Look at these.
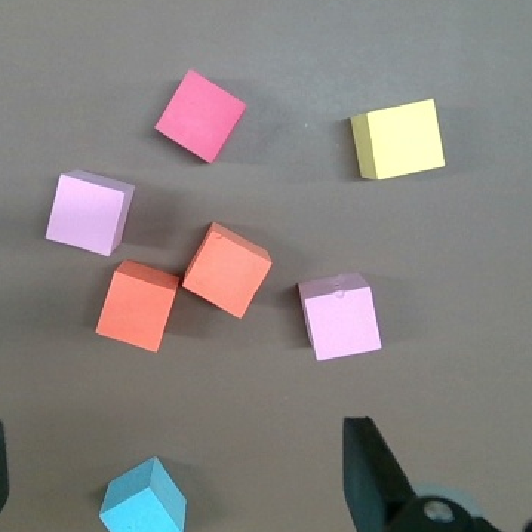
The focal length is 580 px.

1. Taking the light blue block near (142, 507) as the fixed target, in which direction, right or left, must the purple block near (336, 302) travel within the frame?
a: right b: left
b
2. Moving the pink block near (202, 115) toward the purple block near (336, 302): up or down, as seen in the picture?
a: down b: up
a
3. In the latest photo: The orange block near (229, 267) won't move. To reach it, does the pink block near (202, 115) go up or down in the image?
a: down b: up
a
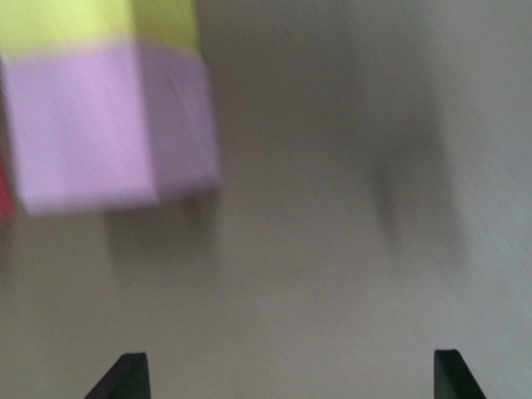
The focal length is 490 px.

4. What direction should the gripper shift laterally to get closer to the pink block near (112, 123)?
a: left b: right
a
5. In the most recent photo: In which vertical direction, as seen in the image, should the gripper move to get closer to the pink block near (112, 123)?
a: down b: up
b
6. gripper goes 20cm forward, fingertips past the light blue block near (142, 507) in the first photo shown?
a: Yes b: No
b
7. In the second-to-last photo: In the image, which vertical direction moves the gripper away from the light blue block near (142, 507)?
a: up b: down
a
